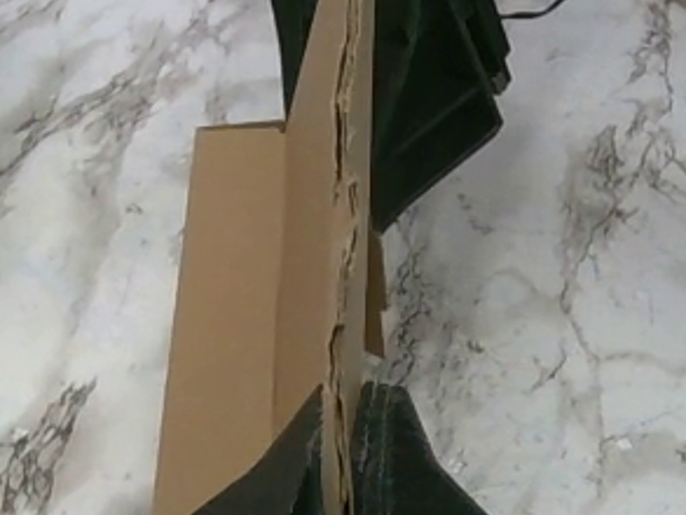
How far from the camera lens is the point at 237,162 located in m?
0.306

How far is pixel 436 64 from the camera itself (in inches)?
13.83

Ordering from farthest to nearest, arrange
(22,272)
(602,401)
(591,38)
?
(591,38) > (22,272) > (602,401)

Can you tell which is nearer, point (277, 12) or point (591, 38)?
point (277, 12)

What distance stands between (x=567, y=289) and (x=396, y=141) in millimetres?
136

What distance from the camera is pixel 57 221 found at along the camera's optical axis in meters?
0.473

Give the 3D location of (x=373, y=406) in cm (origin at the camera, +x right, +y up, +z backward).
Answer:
(0.4, -2.1, -12.9)

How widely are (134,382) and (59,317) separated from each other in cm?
5.4

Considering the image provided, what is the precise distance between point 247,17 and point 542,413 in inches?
12.50

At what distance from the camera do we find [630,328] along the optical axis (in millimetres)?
422

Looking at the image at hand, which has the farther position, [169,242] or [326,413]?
[169,242]

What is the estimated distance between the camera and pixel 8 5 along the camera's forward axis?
0.589 meters

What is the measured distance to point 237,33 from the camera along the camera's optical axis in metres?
0.567

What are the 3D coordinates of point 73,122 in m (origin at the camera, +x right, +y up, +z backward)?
(-0.148, 0.074, -0.519)

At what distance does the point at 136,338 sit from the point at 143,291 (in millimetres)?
27

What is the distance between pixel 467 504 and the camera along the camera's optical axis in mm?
94

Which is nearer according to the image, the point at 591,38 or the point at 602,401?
the point at 602,401

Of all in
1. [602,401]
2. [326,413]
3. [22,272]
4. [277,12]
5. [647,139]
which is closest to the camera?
[326,413]

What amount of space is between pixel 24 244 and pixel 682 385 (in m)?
0.321

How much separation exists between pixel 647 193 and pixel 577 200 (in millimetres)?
38

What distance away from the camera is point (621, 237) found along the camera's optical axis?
45.7 cm

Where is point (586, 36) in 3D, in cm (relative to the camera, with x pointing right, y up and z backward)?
(15.0, 13.6, -56.2)

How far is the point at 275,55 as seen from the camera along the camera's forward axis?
1.818 ft
